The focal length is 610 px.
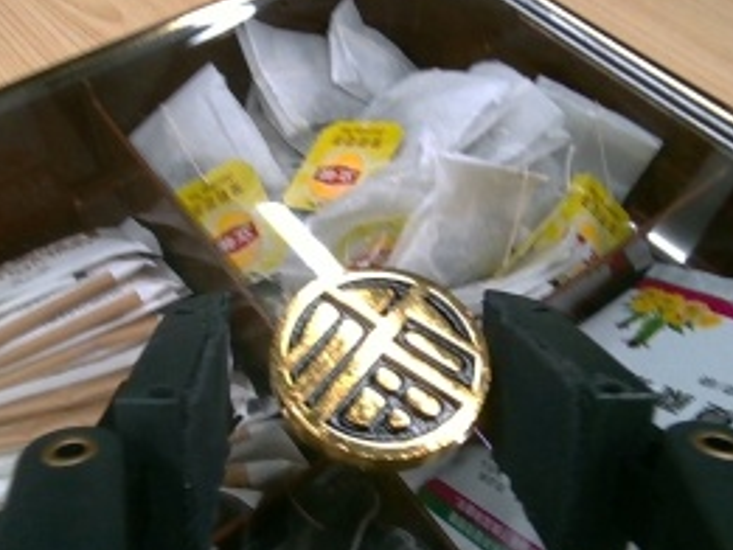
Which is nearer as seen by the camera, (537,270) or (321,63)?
(537,270)

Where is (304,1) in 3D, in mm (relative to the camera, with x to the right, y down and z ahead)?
(-20, -87, 196)

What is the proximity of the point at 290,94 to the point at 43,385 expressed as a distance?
0.107m

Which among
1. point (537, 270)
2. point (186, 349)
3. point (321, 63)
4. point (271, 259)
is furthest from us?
point (321, 63)

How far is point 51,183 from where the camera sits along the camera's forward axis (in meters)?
0.177

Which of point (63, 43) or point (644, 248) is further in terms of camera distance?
point (63, 43)

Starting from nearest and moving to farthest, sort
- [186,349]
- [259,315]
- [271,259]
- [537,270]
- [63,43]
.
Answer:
[186,349] → [259,315] → [537,270] → [271,259] → [63,43]

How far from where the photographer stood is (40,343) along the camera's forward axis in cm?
13.6

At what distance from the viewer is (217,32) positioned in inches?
7.11

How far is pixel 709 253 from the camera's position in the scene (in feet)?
0.591

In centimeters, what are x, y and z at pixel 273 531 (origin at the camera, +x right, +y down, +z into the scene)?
(-1.7, 4.6, 10.7)

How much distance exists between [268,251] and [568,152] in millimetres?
86

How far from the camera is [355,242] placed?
0.145m

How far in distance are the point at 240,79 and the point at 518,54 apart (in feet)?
0.284

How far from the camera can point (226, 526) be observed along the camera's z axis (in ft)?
0.342

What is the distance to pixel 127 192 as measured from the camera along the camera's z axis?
0.572 feet

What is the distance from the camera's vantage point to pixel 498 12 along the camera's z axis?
199 mm

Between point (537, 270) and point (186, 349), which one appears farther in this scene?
point (537, 270)

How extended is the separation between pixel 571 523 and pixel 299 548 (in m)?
0.050

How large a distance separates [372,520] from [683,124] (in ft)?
0.440

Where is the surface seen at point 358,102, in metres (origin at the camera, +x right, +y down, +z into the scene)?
(-0.003, -0.053, 0.190)

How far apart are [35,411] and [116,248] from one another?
0.050 meters

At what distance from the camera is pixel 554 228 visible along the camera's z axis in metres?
0.158
